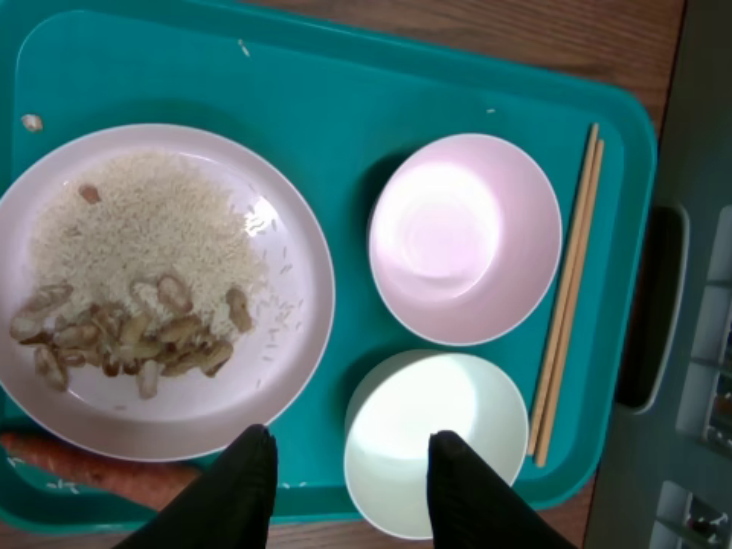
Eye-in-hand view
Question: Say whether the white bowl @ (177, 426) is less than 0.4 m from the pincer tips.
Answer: yes

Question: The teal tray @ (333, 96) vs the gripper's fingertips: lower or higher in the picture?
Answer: higher

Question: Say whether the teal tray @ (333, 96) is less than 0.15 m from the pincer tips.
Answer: no

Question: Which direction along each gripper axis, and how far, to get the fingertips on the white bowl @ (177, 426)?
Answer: left 0.105 m, then down 0.139 m, then forward 0.155 m

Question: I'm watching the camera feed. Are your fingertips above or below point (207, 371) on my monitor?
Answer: below

